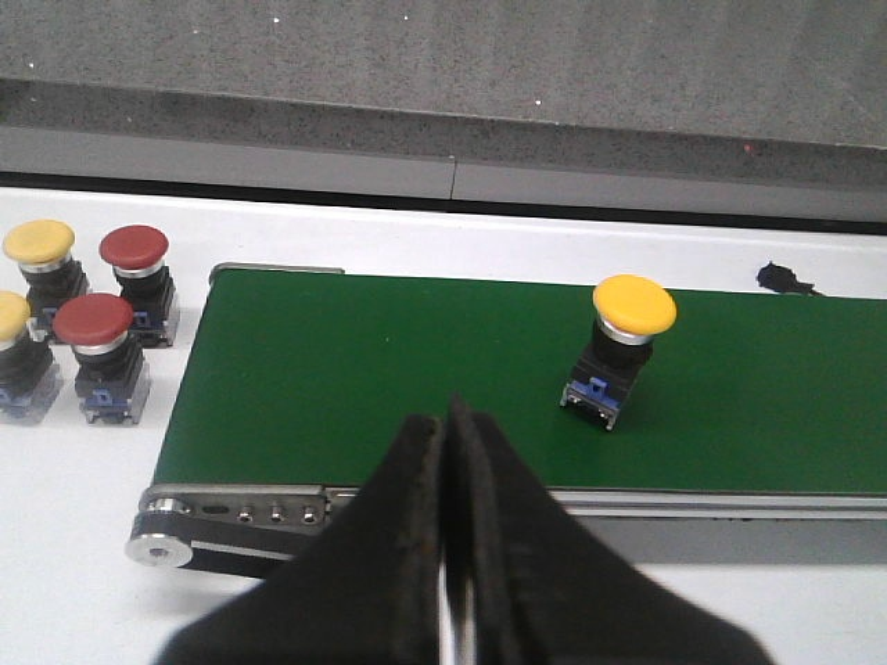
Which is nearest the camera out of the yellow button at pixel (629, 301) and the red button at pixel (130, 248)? the yellow button
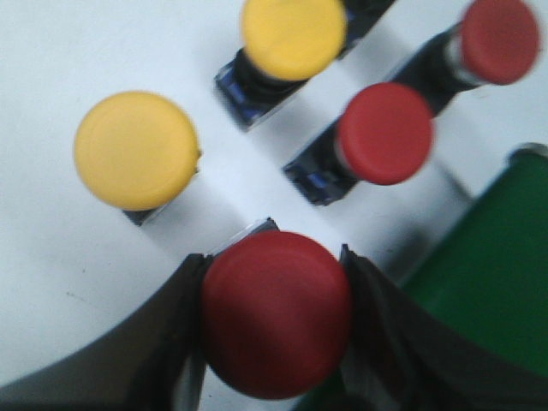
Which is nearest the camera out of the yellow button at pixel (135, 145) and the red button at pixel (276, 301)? the red button
